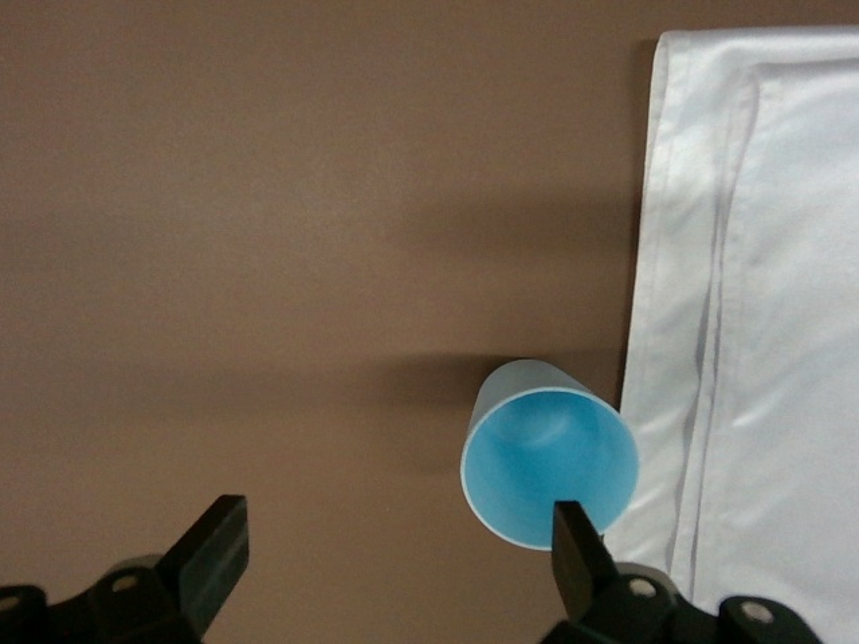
* **the cup at (548,463) side relative to gripper (left/right):** Right.
* **forward TCP travel left to the cup at (548,463):** 13 centimetres.
